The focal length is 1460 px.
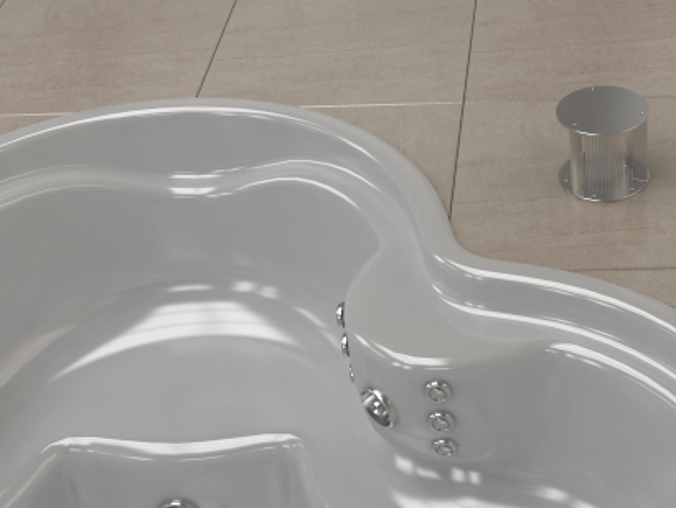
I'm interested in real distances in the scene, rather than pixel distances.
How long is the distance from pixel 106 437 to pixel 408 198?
70 centimetres

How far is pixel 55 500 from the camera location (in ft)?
8.66

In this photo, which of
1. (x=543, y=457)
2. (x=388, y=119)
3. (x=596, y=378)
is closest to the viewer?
(x=596, y=378)

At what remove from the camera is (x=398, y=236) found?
2410mm

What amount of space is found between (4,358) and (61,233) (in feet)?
0.81

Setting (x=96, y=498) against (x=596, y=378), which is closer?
(x=596, y=378)

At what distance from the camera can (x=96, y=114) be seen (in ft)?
8.89

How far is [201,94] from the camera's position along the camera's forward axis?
2762 mm

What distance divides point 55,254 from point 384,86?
2.21ft

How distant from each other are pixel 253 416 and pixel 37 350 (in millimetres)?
443

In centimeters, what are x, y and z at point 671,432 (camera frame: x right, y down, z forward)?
(47, 25, 204)

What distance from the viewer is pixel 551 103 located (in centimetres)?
260

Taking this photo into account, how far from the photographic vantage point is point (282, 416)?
2614 millimetres

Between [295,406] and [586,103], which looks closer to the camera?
[586,103]

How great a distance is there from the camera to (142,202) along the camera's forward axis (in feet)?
9.01

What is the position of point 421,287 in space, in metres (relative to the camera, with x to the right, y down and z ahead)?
(0.13, 0.05, 2.29)

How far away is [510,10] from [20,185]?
993mm

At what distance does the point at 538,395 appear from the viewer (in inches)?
86.6

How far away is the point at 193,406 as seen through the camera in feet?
8.74

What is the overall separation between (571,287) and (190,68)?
1.03 meters

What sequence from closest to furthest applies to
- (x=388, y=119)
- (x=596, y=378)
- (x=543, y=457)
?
(x=596, y=378) → (x=543, y=457) → (x=388, y=119)

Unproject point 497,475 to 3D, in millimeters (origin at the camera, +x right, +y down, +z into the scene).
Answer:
(255, 355, 2337)

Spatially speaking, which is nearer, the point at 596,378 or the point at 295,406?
the point at 596,378
